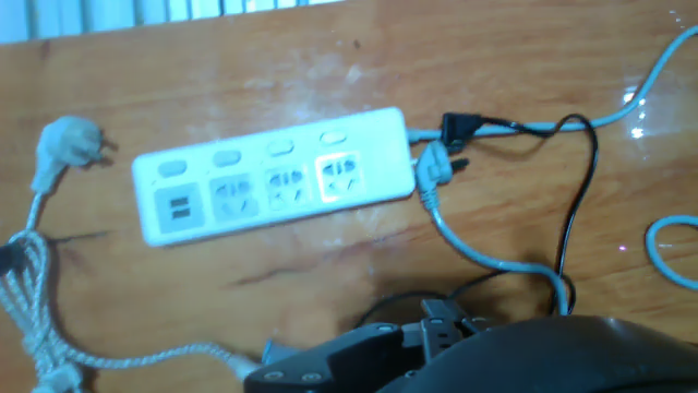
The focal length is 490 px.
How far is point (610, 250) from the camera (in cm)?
40.3
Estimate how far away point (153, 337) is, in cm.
38.7
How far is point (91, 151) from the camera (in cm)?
37.4
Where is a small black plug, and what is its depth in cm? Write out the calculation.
Location: (461, 124)
Edges: (461, 150), (463, 113)
Span in pixels = √((463 − 461)² + (150 − 113)²) = 37 px
Physical span ≈ 3.0 cm
Depth = focal length × physical span ÷ span in pixels = 490 × 3.0 ÷ 37 = 39.7 cm
